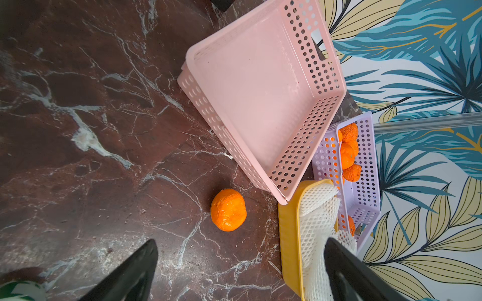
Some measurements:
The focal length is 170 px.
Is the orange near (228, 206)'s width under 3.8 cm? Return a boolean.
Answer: false
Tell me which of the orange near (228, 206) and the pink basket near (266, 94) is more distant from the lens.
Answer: the pink basket
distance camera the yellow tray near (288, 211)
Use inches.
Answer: ~13.9 in
